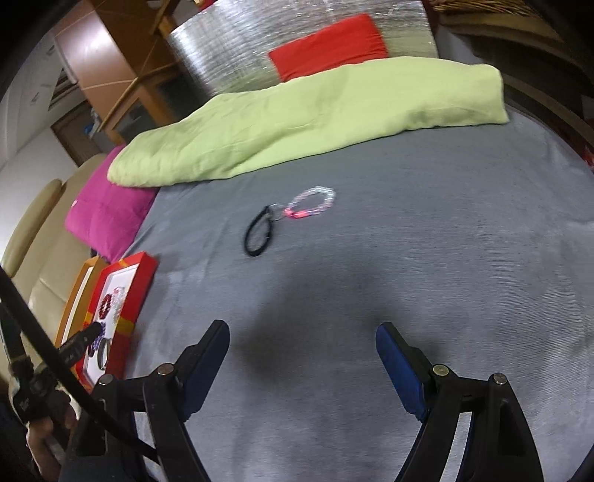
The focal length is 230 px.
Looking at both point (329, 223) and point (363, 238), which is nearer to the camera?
point (363, 238)

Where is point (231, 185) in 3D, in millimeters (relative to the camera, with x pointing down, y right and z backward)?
(-135, -123, -377)

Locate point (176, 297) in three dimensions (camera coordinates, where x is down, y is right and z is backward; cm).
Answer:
(4.6, -16.0, -26.0)

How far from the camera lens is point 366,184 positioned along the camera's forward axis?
0.779ft

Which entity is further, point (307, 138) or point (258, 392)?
point (307, 138)

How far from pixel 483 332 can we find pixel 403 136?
0.281m

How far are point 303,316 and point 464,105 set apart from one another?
1.172ft

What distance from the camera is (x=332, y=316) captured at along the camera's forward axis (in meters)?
0.166

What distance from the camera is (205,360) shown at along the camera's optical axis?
82 millimetres

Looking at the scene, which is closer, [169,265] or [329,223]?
[329,223]

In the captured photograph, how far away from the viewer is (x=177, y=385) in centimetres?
6.4

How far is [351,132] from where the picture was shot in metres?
0.293

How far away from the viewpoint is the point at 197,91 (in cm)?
72.7

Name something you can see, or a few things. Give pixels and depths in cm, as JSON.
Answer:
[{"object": "grey bed cover", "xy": [408, 296], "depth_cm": 15.0}, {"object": "pink clasp", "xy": [313, 202], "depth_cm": 25.2}]

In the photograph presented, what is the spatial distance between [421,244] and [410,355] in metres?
0.117

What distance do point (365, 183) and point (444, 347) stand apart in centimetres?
18.8

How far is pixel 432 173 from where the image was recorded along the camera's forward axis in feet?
0.687

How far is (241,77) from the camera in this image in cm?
68.9
